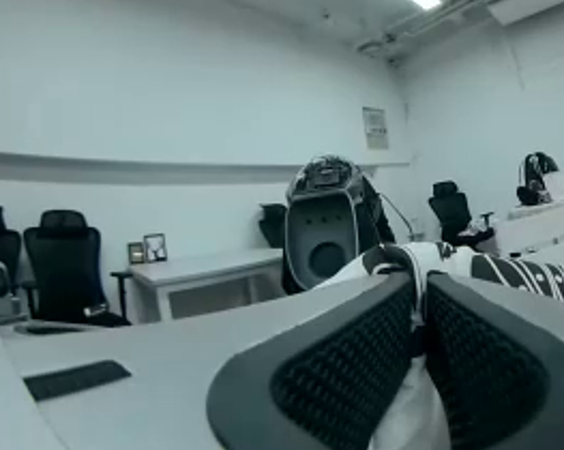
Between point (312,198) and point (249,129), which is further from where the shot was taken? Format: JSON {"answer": "point (249,129)"}
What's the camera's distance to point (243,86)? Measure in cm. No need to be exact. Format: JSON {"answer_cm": 303}
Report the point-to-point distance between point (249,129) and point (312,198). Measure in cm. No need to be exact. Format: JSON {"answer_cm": 170}
